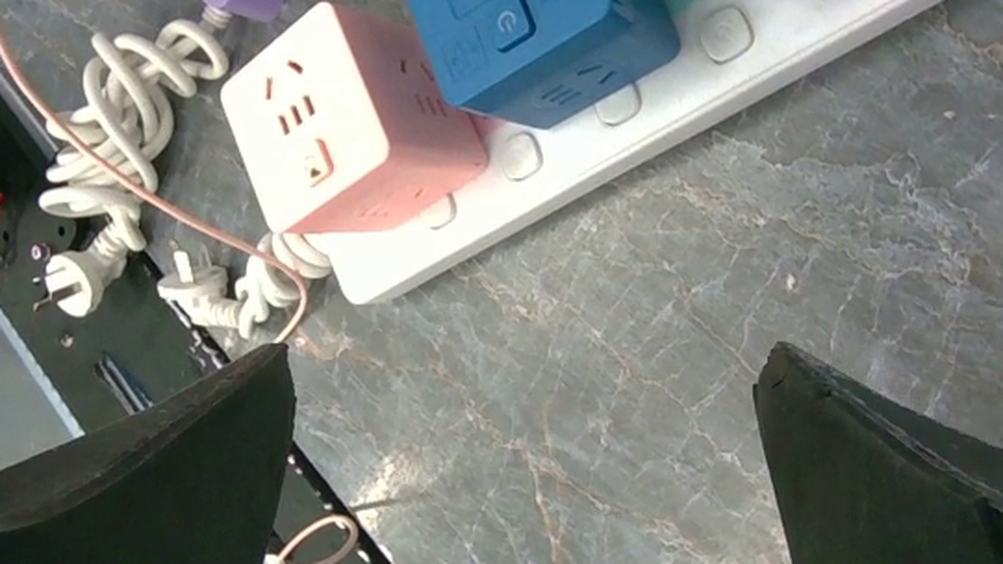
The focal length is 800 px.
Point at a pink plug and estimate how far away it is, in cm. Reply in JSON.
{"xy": [360, 147], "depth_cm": 25.4}
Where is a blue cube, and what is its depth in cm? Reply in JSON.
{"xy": [540, 15], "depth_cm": 22.1}
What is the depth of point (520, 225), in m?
0.315
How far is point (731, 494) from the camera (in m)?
0.300
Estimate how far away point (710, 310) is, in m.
0.298
